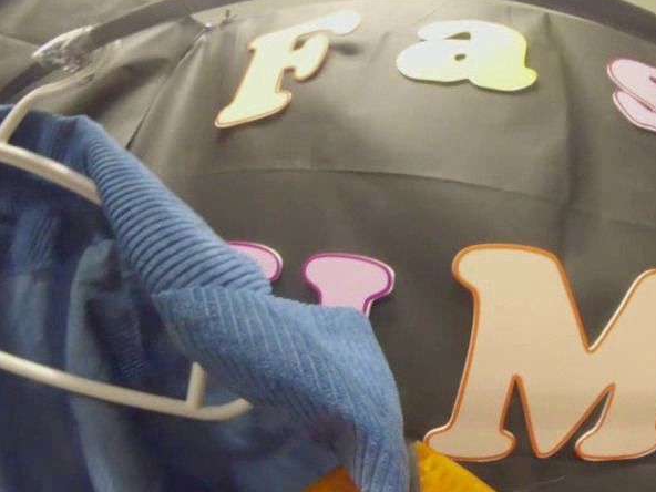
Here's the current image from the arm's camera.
- Camera distance of pixel x=646, y=365?
- The camera is separated from pixel x=646, y=365 by 283 millimeters.
- What is the direct line distance between pixel x=291, y=108 and pixel x=646, y=365?
- The actual distance between pixel x=291, y=108 and pixel x=646, y=365 is close to 723 millimeters.
- Which object lies further away from the lens, pixel x=591, y=207 or pixel x=223, y=77?
- Between pixel x=591, y=207 and pixel x=223, y=77, the greater distance from the camera belongs to pixel x=223, y=77.
- From this vantage point, how far off is pixel x=426, y=290?
- In this image, the depth of pixel x=426, y=290 is roughly 416 millimeters.
- farther from camera: pixel x=479, y=80 or pixel x=327, y=491?
- Ranking pixel x=479, y=80 and pixel x=327, y=491 by depth, the farther comes out as pixel x=479, y=80.
- Would you say pixel x=291, y=108 sits under 1000 millimeters away from the camera? Reply YES or NO.
- YES.
- Determine the distance from pixel x=479, y=80 to pixel x=591, y=207.
- The straight-line distance between pixel x=479, y=80 and pixel x=591, y=207 is 312 millimeters.
